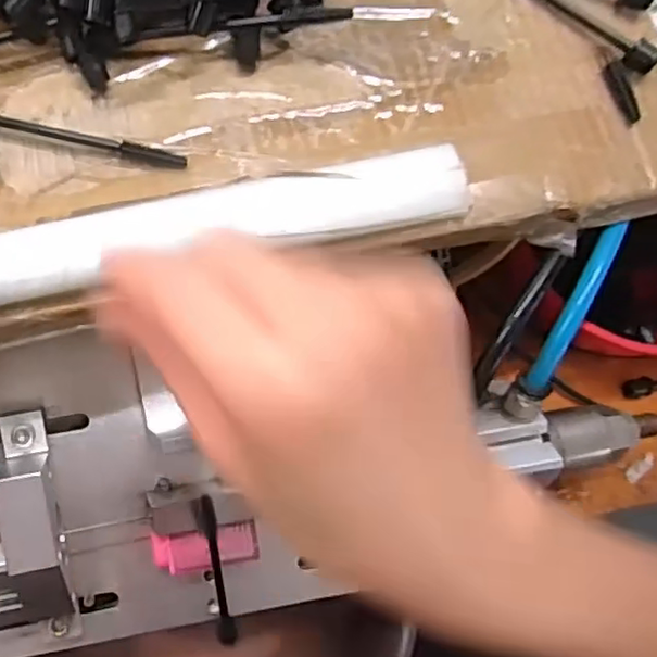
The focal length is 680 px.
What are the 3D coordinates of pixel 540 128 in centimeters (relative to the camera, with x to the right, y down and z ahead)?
(7.3, -7.5, 30.3)

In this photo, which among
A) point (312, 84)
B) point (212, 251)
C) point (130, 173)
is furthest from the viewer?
point (312, 84)

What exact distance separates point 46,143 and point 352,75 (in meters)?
0.124

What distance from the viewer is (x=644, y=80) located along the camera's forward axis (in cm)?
32.2

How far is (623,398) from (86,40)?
1.139ft

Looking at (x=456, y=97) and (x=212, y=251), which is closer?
(x=212, y=251)

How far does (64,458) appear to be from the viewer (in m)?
0.305

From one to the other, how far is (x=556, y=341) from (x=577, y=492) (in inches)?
5.99

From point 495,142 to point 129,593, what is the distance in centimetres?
25.4

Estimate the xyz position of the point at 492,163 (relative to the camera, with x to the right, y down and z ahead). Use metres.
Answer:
(0.054, -0.061, 0.292)

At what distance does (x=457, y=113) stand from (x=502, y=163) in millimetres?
26

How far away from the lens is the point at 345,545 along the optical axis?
0.554 feet

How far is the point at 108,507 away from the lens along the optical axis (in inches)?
12.17

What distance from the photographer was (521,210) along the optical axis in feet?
0.947

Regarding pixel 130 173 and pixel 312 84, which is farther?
pixel 312 84

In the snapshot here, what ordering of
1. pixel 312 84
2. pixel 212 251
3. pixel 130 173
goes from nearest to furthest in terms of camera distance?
pixel 212 251 → pixel 130 173 → pixel 312 84

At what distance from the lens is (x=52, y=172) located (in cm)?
25.0

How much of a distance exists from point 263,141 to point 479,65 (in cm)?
9.4

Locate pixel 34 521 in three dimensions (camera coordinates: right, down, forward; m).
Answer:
(-0.112, 0.074, 0.234)

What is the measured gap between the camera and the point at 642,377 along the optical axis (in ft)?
1.461

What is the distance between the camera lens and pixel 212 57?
0.919ft

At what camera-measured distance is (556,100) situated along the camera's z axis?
1.005 ft
